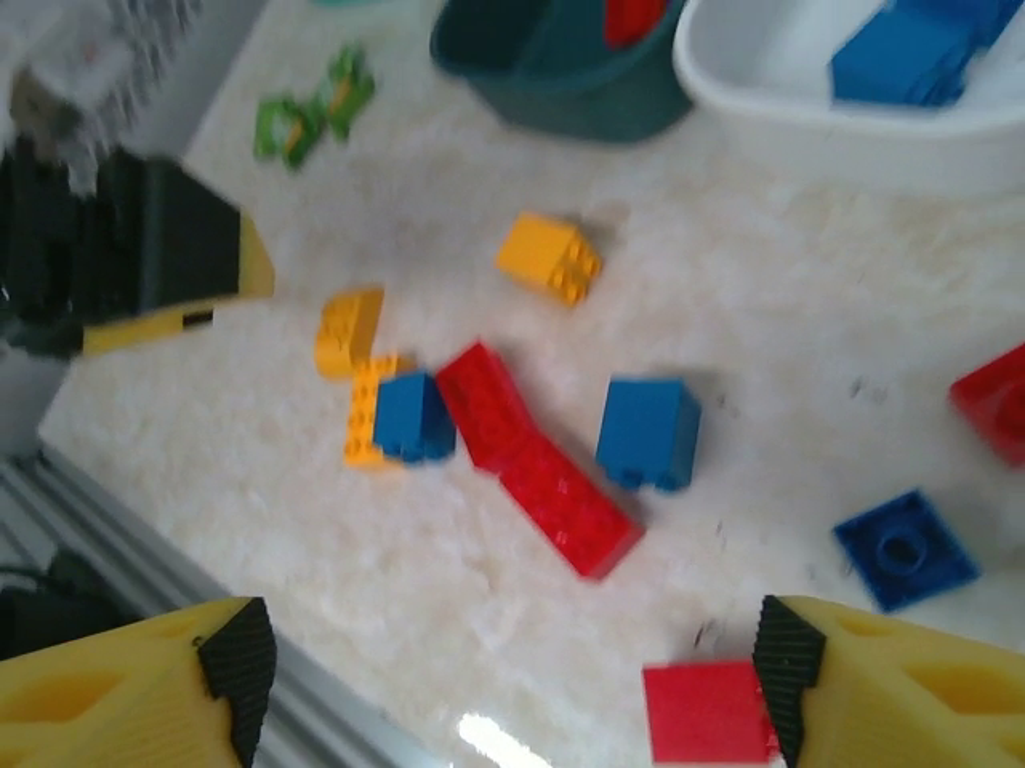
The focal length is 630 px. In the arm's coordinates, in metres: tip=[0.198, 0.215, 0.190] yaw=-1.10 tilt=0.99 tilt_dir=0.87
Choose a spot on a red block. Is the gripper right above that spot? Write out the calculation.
Red block: pixel (987, 396)
Going straight down, the gripper lands at: (741, 654)
Error right in the picture ≈ 0.090 m
Error up in the picture ≈ 0.079 m
Picture right, in the arm's axes = (cos(yaw), sin(yaw)) = (cos(-1.10), sin(-1.10)) = (0.454, -0.891)
Picture up, in the arm's axes = (-sin(yaw), cos(yaw)) = (0.891, 0.454)
Move = error right * picture right + error up * picture up = 0.090 * (0.454, -0.891) + 0.079 * (0.891, 0.454) = (0.111, -0.044) m
Target = tip + move = (0.198, 0.215) + (0.111, -0.044) = (0.309, 0.171) m
Length of the move = sqrt(0.111^2 + (-0.044)^2) = 0.119 m
Lined up (within 0.02 m)? 0.119 >= 0.02, so no
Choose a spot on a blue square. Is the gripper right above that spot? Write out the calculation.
Blue square: pixel (905, 552)
Going straight down, the gripper lands at: (741, 654)
Error right in the picture ≈ 0.054 m
Error up in the picture ≈ 0.030 m
Picture right, in the arm's axes = (cos(yaw), sin(yaw)) = (cos(-1.10), sin(-1.10)) = (0.454, -0.891)
Picture up, in the arm's axes = (-sin(yaw), cos(yaw)) = (0.891, 0.454)
Move = error right * picture right + error up * picture up = 0.054 * (0.454, -0.891) + 0.030 * (0.891, 0.454) = (0.051, -0.034) m
Target = tip + move = (0.198, 0.215) + (0.051, -0.034) = (0.249, 0.181) m
Length of the move = sqrt(0.051^2 + (-0.034)^2) = 0.061 m
Lined up (within 0.02 m)? 0.061 >= 0.02, so no
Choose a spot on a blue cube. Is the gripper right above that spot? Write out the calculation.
Blue cube: pixel (652, 415)
Going straight down, the gripper lands at: (741, 654)
Error right in the picture ≈ -0.021 m
Error up in the picture ≈ 0.090 m
Picture right, in the arm's axes = (cos(yaw), sin(yaw)) = (cos(-1.10), sin(-1.10)) = (0.454, -0.891)
Picture up, in the arm's axes = (-sin(yaw), cos(yaw)) = (0.891, 0.454)
Move = error right * picture right + error up * picture up = -0.021 * (0.454, -0.891) + 0.090 * (0.891, 0.454) = (0.071, 0.060) m
Target = tip + move = (0.198, 0.215) + (0.071, 0.060) = (0.269, 0.275) m
Length of the move = sqrt(0.071^2 + 0.060^2) = 0.093 m
Lined up (within 0.02 m)? 0.093 >= 0.02, so no
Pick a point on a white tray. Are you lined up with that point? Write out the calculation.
White tray: pixel (748, 56)
Going straight down, the gripper lands at: (741, 654)
Error right in the picture ≈ 0.044 m
Error up in the picture ≈ 0.272 m
Picture right, in the arm's axes = (cos(yaw), sin(yaw)) = (cos(-1.10), sin(-1.10)) = (0.454, -0.891)
Picture up, in the arm's axes = (-sin(yaw), cos(yaw)) = (0.891, 0.454)
Move = error right * picture right + error up * picture up = 0.044 * (0.454, -0.891) + 0.272 * (0.891, 0.454) = (0.262, 0.084) m
Target = tip + move = (0.198, 0.215) + (0.262, 0.084) = (0.460, 0.299) m
Length of the move = sqrt(0.262^2 + 0.084^2) = 0.275 m
Lined up (within 0.02 m)? 0.275 >= 0.02, so no
